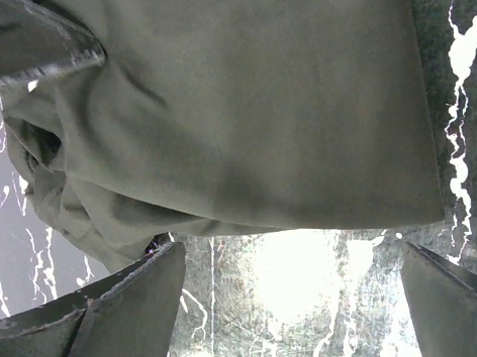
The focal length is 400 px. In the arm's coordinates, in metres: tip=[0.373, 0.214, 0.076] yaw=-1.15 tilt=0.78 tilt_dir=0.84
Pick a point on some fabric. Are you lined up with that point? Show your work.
Fabric: at (254, 105)
Going straight down, the gripper lands at: (324, 227)
Error right in the picture ≈ -0.032 m
Error up in the picture ≈ 0.057 m
Picture right, in the arm's axes = (cos(yaw), sin(yaw)) = (cos(-1.15), sin(-1.15)) = (0.408, -0.913)
Picture up, in the arm's axes = (-sin(yaw), cos(yaw)) = (0.913, 0.408)
Move = error right × picture right + error up × picture up = -0.032 × (0.408, -0.913) + 0.057 × (0.913, 0.408) = (0.039, 0.052) m
New position = tip + move = (0.373, 0.214) + (0.039, 0.052) = (0.412, 0.266) m
Distance to move = √(0.039² + 0.052²) = 0.065 m
Lined up (within 0.02 m)? 0.065 ≥ 0.02, so no
